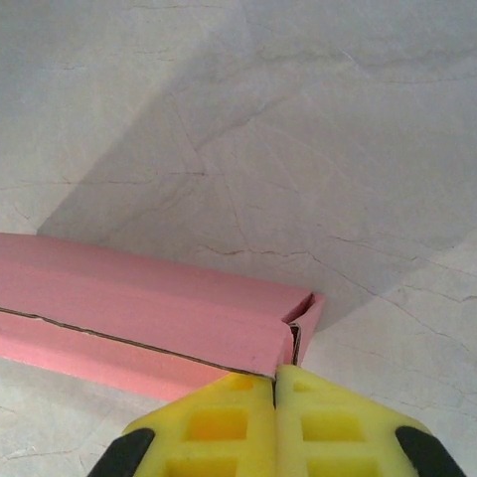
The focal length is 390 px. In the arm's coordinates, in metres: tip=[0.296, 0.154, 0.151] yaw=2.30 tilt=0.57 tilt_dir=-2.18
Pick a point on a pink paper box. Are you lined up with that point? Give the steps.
Pink paper box: at (136, 323)
Spot straight below the gripper: (308, 321)
Gap right in the image ≈ -0.038 m
Gap up in the image ≈ 0.014 m
Image right, in the arm's axes = (cos(yaw), sin(yaw)) = (cos(2.30), sin(2.30)) = (-0.666, 0.746)
Image up, in the arm's axes = (-sin(yaw), cos(yaw)) = (-0.746, -0.666)
Move = gap right × image right + gap up × image up = -0.038 × (-0.666, 0.746) + 0.014 × (-0.746, -0.666) = (0.015, -0.038) m
Target = tip + move = (0.296, 0.154) + (0.015, -0.038) = (0.311, 0.116) m
Distance to move = √(0.015² + (-0.038)²) = 0.041 m
Lined up (within 0.02 m)? 0.041 ≥ 0.02, so no
